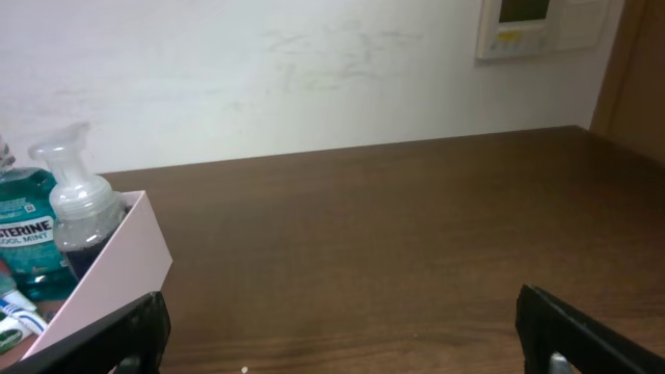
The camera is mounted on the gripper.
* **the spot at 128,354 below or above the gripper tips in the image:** Below.
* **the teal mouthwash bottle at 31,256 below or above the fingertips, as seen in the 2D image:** Above.
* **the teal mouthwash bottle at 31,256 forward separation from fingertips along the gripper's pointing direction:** 18 cm.
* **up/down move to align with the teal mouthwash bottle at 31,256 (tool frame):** Down: 11 cm.
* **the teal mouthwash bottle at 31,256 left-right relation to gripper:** Left.
